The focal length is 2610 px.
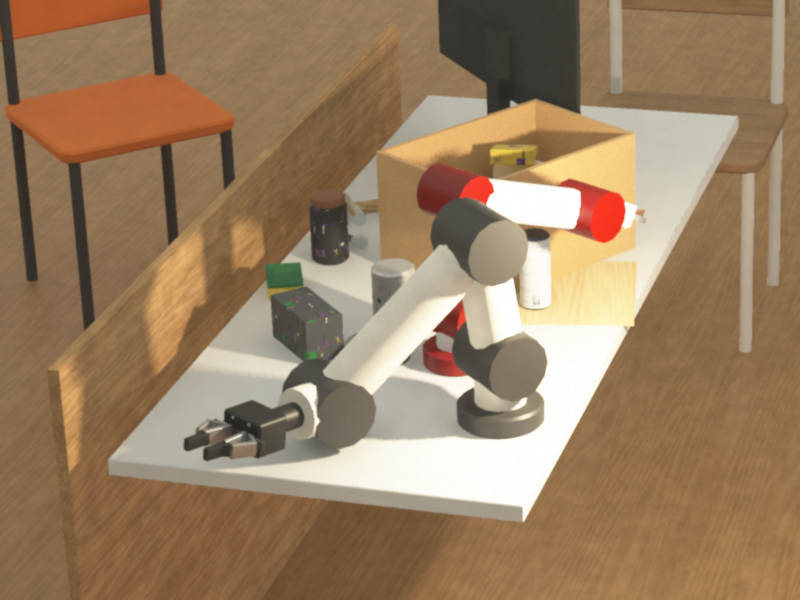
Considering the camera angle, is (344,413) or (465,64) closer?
(344,413)

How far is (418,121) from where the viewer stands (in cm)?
535.8

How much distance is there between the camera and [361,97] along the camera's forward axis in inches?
207.84

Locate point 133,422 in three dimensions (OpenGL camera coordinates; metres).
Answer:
(-0.437, -0.201, -4.274)

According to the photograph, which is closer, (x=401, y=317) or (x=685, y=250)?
(x=401, y=317)

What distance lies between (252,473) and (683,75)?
12.871 feet

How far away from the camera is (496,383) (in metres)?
3.988

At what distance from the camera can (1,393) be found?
583.2cm

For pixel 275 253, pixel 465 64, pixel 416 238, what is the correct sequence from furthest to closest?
pixel 465 64
pixel 275 253
pixel 416 238

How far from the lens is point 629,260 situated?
4653mm

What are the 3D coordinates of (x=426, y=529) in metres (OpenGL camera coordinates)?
(0.053, -0.456, -5.184)

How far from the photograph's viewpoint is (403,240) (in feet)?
15.070

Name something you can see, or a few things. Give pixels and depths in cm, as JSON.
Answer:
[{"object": "can", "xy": [536, 271], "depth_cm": 443.3}, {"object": "monitor", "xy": [516, 48], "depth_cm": 497.1}]

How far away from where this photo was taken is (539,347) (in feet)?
13.142

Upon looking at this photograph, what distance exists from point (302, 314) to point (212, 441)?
0.482m

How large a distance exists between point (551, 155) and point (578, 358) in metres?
0.623

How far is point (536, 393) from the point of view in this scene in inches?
161.19

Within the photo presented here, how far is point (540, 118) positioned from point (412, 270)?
1.811ft
